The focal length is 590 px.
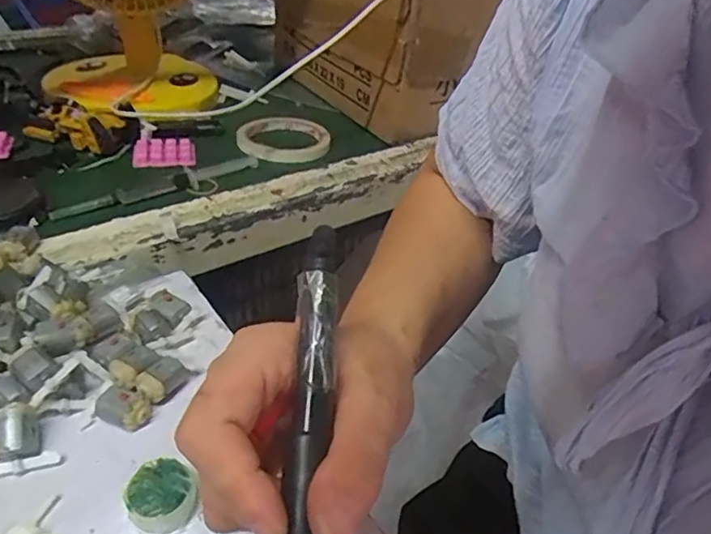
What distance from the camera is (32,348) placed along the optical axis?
344 millimetres

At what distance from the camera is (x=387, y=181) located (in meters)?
0.594

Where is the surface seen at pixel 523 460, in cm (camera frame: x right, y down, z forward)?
(10.4, 12.0, 36.3)

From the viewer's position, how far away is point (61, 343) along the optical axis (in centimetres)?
36.0

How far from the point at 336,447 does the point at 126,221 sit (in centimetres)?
35.0

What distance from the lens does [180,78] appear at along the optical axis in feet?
2.375

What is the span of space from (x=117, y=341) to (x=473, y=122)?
25.8 cm

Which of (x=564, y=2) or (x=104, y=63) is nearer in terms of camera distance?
(x=564, y=2)

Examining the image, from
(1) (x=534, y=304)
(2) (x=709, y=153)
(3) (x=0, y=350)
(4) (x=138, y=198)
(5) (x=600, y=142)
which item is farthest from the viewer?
(4) (x=138, y=198)

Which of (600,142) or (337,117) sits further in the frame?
(337,117)

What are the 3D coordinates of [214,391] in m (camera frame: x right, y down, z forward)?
(-0.046, 0.041, 0.194)

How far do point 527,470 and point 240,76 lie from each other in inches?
25.85

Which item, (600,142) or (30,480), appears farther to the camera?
(30,480)

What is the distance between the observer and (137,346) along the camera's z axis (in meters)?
0.374

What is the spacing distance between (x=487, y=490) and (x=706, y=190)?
295mm

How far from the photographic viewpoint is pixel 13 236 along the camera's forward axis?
0.430 meters

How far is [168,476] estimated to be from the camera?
29.7 centimetres

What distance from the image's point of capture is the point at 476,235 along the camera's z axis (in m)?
0.385

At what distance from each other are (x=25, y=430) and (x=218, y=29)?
2.160ft

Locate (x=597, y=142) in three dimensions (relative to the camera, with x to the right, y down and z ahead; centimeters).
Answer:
(10.0, -5.2, 24.5)

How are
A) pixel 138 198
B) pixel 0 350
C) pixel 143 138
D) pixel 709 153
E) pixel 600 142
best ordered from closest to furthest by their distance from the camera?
pixel 709 153, pixel 600 142, pixel 0 350, pixel 138 198, pixel 143 138

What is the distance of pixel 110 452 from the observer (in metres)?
0.327
